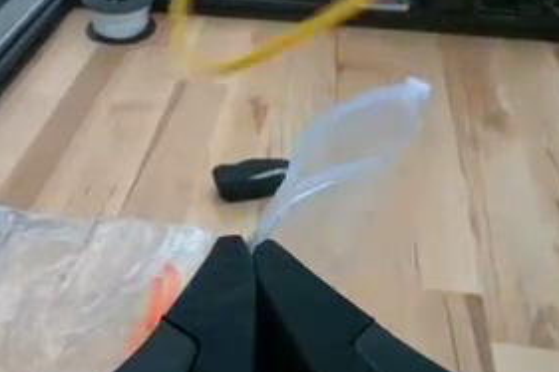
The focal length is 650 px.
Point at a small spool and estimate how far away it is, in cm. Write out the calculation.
Position in the image: (122, 24)
Endpoints: (93, 15), (149, 11)
Apparent size = √((149 − 93)² + (15 − 11)²) = 56 px
True size ≈ 5.2 cm
Distance = focal length × true size ÷ apparent size = 650 × 5.2 ÷ 56 = 60.4 cm
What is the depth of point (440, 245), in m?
0.388
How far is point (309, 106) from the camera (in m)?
0.512
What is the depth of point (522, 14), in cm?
58.6
